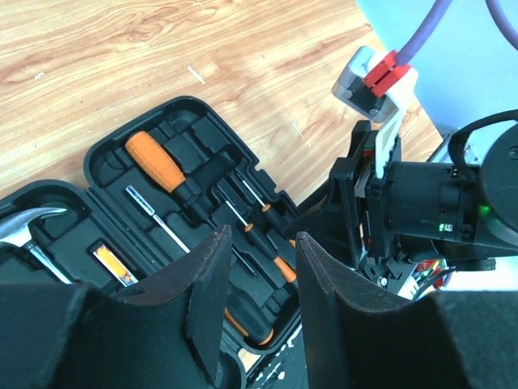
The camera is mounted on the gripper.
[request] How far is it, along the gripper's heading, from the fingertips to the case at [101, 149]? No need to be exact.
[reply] Still 13 centimetres.
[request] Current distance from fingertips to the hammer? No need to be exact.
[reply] Close to 21 centimetres.
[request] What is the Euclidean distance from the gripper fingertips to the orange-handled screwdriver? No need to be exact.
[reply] 18 centimetres away.
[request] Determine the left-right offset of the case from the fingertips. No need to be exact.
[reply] Maybe 15 centimetres left.
